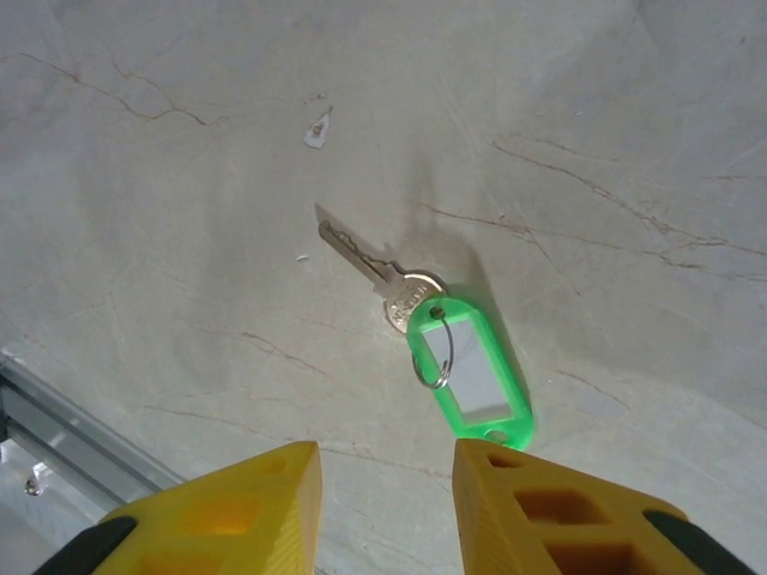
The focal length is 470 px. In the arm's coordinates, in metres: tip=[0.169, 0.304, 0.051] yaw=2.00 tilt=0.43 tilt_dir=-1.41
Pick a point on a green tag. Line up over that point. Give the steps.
Green tag: pixel (470, 381)
Going straight down, the gripper lands at: (445, 371)
Offset right in the picture ≈ 0.007 m
Offset up in the picture ≈ -0.002 m
Picture right, in the arm's axes = (cos(yaw), sin(yaw)) = (cos(2.00), sin(2.00)) = (-0.416, 0.909)
Picture up, in the arm's axes = (-sin(yaw), cos(yaw)) = (-0.909, -0.416)
Move = offset right · picture right + offset up · picture up = 0.007 · (-0.416, 0.909) + (-0.002) · (-0.909, -0.416) = (-0.001, 0.007) m
Target = tip + move = (0.169, 0.304) + (-0.001, 0.007) = (0.168, 0.311) m
Length of the move = √((-0.001)² + 0.007²) = 0.007 m
Lined up to begin with (within 0.02 m)? 0.007 < 0.02, so yes
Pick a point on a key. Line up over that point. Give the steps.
Key: pixel (381, 279)
Going straight down, the gripper lands at: (445, 371)
Offset right in the picture ≈ -0.019 m
Offset up in the picture ≈ 0.024 m
Picture right, in the arm's axes = (cos(yaw), sin(yaw)) = (cos(2.00), sin(2.00)) = (-0.416, 0.909)
Picture up, in the arm's axes = (-sin(yaw), cos(yaw)) = (-0.909, -0.416)
Move = offset right · picture right + offset up · picture up = -0.019 · (-0.416, 0.909) + 0.024 · (-0.909, -0.416) = (-0.014, -0.027) m
Target = tip + move = (0.169, 0.304) + (-0.014, -0.027) = (0.155, 0.277) m
Length of the move = √((-0.014)² + (-0.027)²) = 0.030 m
Lined up to begin with (within 0.02 m)? 0.030 ≥ 0.02, so no
